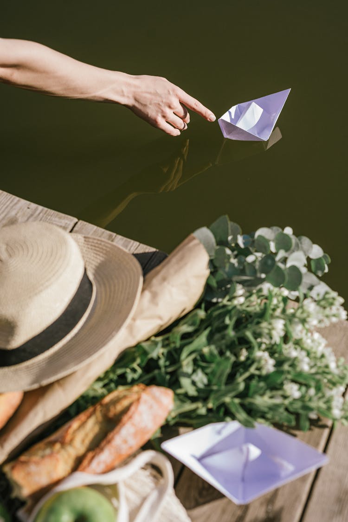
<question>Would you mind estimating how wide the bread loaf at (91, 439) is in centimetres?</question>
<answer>8.5 cm</answer>
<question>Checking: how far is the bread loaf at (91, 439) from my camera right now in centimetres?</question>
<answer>117.6 cm</answer>
